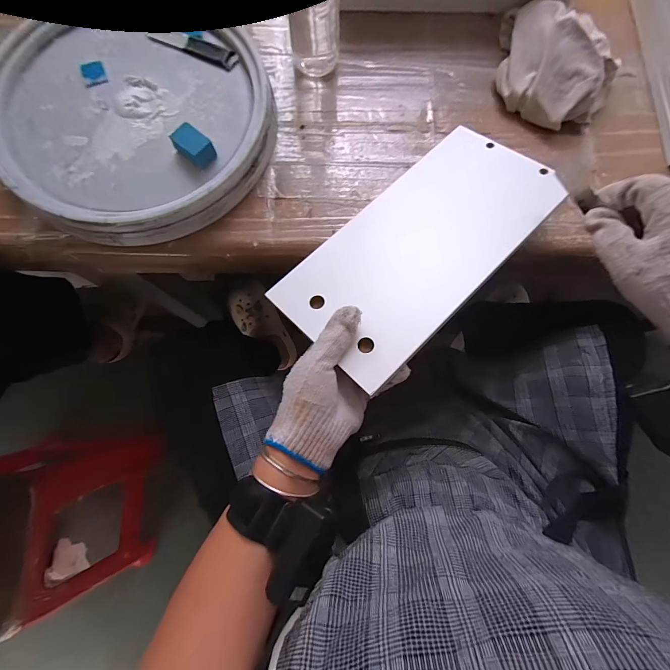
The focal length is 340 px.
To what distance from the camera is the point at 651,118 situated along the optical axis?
410 mm

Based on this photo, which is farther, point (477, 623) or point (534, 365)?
point (534, 365)

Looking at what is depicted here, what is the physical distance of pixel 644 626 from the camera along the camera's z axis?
149 mm

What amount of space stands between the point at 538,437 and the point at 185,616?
1.305ft

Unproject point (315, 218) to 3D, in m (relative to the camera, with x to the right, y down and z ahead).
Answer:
(-0.021, -0.128, 0.368)

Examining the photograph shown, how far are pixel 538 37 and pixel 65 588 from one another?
47.78 inches

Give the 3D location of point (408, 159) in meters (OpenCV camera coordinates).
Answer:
(0.084, -0.201, 0.386)

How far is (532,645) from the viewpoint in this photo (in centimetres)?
14.7

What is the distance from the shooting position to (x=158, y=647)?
243 mm

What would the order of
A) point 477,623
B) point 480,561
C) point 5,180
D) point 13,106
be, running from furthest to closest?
point 13,106 → point 5,180 → point 480,561 → point 477,623

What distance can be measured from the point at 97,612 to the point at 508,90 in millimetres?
2088

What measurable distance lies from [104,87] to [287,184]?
0.224 metres

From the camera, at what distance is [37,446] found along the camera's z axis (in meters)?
0.734

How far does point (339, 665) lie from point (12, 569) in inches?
29.72

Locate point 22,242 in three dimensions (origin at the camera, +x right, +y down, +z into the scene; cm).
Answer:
(-32.6, -9.7, 35.2)

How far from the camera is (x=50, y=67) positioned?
36.8cm

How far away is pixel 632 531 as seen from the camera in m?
0.548

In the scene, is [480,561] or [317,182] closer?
[480,561]

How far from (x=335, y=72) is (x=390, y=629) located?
52.9cm

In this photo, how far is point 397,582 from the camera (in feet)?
0.654

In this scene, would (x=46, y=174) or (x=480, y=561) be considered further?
(x=46, y=174)

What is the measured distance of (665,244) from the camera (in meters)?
0.243

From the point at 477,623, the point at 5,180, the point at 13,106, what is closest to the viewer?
the point at 477,623
